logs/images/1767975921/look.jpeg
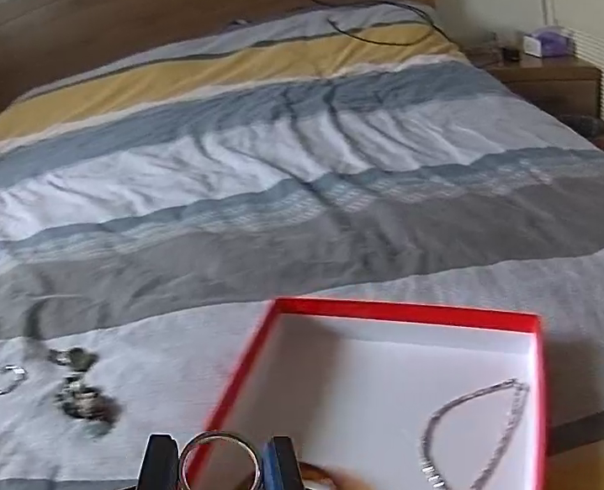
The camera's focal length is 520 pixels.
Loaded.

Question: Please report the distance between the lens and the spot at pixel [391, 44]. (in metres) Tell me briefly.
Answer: It's roughly 1.373 m from the lens.

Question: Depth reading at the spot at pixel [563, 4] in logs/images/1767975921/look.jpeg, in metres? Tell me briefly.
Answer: Close to 1.641 m.

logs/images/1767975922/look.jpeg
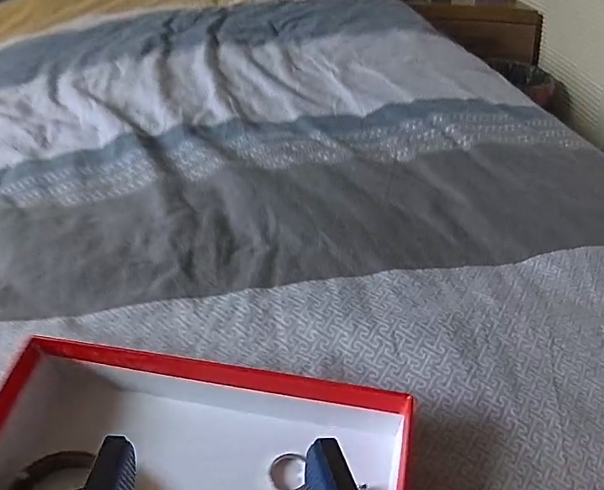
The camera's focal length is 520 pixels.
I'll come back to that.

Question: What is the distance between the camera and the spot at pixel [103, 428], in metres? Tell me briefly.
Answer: 0.250 m from the camera.

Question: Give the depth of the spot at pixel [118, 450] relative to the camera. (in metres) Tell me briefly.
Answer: I'd say 0.101 m.

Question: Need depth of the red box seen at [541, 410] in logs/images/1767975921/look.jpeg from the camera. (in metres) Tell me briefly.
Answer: Approximately 0.279 m.

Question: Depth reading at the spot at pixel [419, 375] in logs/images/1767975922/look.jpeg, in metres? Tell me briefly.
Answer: 0.271 m from the camera.

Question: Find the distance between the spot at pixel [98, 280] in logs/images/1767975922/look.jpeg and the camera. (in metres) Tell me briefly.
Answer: 0.341 m.

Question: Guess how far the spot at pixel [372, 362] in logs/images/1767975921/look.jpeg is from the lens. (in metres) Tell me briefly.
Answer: 0.383 m from the camera.

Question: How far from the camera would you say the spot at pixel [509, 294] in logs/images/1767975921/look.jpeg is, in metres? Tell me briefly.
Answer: I'd estimate 0.417 m.

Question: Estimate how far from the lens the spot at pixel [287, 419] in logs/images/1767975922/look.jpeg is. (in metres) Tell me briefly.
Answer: The depth is 0.251 m.

